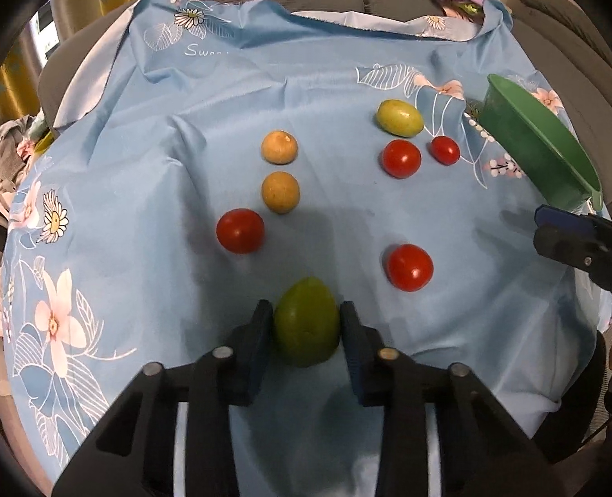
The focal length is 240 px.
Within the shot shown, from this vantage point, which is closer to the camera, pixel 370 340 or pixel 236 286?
pixel 370 340

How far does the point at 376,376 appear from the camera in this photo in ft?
0.23

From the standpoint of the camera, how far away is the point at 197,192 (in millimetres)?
153

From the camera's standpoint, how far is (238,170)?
176 mm

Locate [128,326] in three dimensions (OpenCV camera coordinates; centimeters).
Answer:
(-11.4, 5.0, 11.8)

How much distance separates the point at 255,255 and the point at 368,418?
11.4cm

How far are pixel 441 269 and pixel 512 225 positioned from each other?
10.0 centimetres

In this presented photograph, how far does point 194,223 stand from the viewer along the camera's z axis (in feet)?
0.41

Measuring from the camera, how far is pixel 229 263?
0.14 metres

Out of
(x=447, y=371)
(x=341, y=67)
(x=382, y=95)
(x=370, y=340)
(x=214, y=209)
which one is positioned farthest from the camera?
(x=341, y=67)

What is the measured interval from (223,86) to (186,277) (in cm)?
20.0

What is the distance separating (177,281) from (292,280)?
0.07 m

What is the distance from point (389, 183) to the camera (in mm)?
175

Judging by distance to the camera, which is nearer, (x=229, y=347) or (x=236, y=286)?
(x=229, y=347)

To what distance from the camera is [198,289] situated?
4.07 inches

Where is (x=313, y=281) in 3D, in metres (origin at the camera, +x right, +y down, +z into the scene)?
(0.004, 0.016, 0.117)

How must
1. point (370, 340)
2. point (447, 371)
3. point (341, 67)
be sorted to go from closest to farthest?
point (447, 371), point (370, 340), point (341, 67)

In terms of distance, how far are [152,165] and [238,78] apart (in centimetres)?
14.0

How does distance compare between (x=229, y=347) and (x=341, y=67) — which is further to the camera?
(x=341, y=67)

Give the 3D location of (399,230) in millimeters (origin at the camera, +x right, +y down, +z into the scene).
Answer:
(64, -13, 157)

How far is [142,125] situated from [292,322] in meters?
0.21

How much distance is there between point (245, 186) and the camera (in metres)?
0.17

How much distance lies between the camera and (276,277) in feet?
0.46
